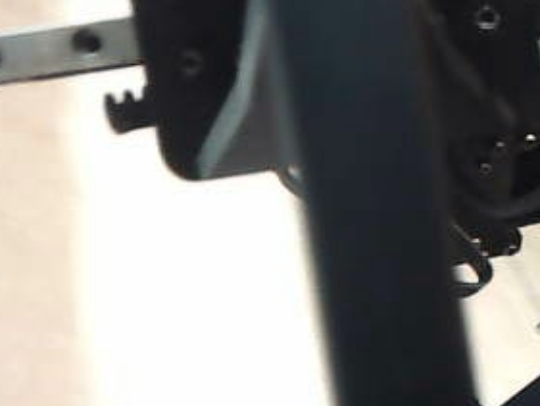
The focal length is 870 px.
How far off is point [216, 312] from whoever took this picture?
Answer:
80 in
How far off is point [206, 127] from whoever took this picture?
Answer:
7 in
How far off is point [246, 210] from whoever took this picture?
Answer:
97 in
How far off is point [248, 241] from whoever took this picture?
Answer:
92 in
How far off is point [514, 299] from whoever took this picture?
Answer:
111 in
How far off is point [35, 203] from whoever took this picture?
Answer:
79 in
